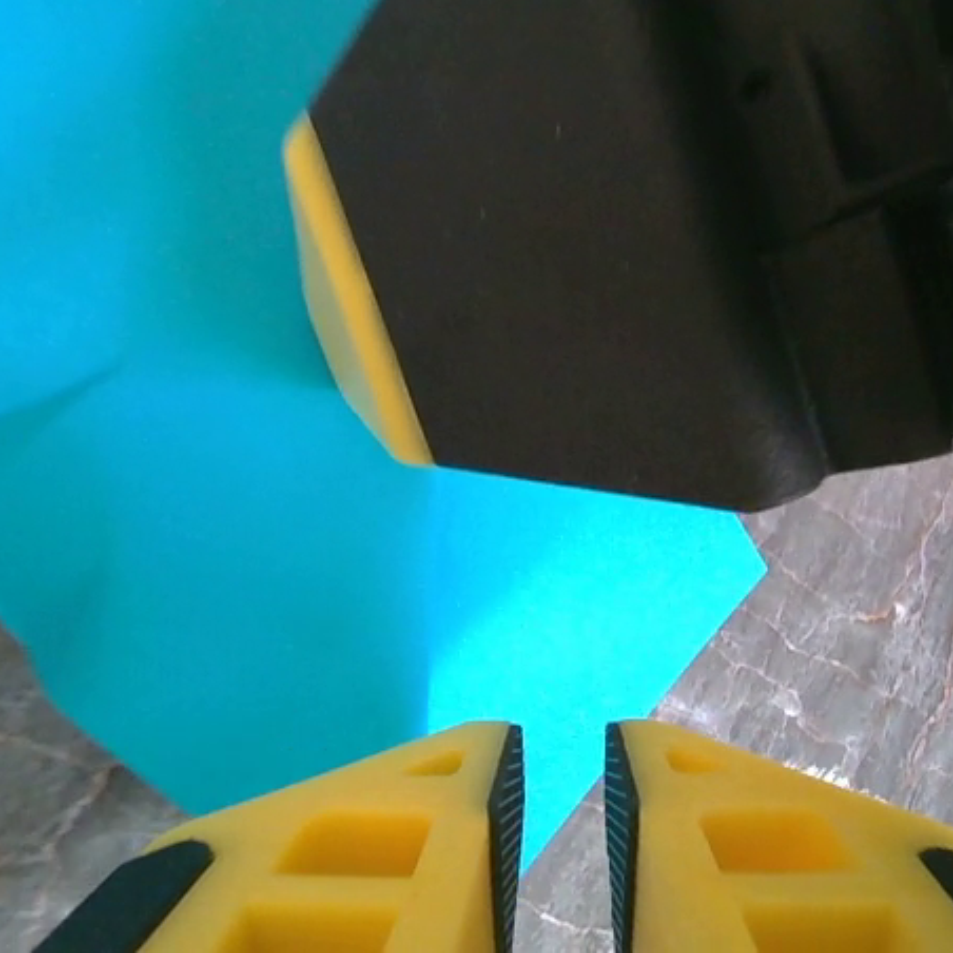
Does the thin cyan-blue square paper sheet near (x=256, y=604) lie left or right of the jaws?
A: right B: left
B
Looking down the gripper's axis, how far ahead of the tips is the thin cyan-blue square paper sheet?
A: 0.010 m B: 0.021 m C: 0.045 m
B
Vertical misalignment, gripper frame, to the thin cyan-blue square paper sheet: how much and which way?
up 0.005 m
